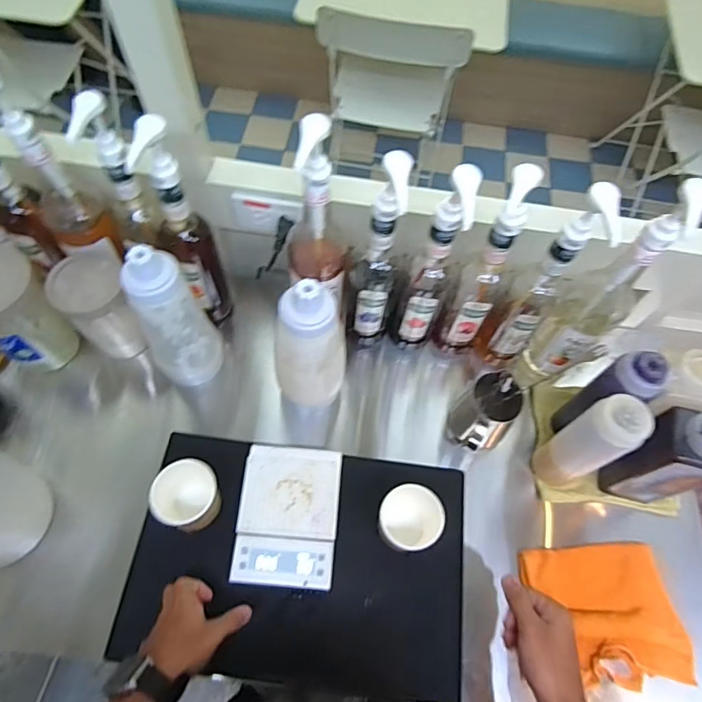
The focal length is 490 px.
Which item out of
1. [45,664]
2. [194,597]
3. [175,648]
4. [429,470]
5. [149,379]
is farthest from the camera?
[45,664]

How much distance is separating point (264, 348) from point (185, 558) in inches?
27.12

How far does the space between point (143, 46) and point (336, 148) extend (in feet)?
4.921

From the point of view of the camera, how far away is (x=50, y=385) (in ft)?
2.962

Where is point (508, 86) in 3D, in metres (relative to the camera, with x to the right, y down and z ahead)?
(0.715, -1.200, 2.233)

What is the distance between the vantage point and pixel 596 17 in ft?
6.399

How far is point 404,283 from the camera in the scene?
0.719m

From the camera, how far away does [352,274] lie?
2.270 ft

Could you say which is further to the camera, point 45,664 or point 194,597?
point 45,664

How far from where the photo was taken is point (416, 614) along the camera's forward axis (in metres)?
0.664

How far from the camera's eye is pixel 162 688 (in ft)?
1.587

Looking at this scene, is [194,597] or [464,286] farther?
[464,286]

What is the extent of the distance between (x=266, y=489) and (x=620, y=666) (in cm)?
51.2

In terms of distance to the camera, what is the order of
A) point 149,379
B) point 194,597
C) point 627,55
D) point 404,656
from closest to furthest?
point 194,597
point 404,656
point 149,379
point 627,55

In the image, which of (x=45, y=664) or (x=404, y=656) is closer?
(x=404, y=656)

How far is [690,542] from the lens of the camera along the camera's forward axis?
0.707m

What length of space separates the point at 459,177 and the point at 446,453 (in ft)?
1.577

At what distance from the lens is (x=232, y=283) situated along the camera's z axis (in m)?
1.007

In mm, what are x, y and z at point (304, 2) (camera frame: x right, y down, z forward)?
(-140, -1049, 1481)

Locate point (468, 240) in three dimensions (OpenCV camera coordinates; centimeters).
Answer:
(16.2, -15.3, 68.0)

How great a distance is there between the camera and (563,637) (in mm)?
498

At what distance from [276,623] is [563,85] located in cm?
240.2

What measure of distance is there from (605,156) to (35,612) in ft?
8.746
